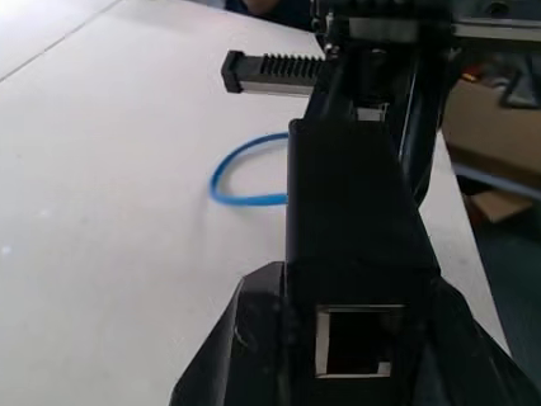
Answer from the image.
Question: Quick one: the surface at [520, 17] nearer the lens than the surface at [367, 307]?
Answer: No.

Question: How much distance lies between the surface at [389, 268] and the surface at [395, 100], point to point, in cm? Tell me briefly.
Answer: It's about 8.5 cm.

Question: In terms of distance to the camera, which is greater: the surface at [145, 324] or the surface at [358, 56]? Tell me briefly.
Answer: The surface at [145, 324], it's more distant.

Question: Which sits further from the lens, the surface at [395, 100] or the surface at [440, 369]? Tell me briefly.
Answer: Probably the surface at [395, 100].

Question: is the surface at [389, 268] closer than 13 cm to the camera
Answer: Yes.

